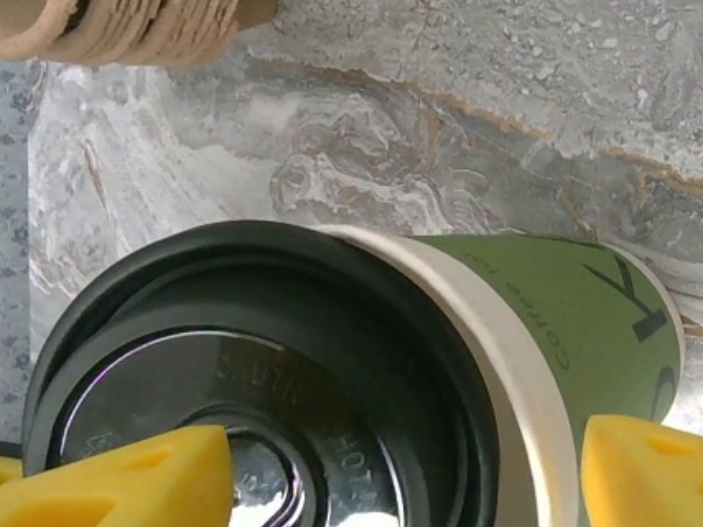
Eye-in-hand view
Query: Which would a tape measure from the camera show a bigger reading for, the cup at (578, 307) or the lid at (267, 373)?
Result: the cup
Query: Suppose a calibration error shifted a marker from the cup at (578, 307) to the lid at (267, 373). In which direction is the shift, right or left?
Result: left
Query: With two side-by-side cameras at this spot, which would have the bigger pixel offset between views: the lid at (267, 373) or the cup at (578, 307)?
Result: the lid
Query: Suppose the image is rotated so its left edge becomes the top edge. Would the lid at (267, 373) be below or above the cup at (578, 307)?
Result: above
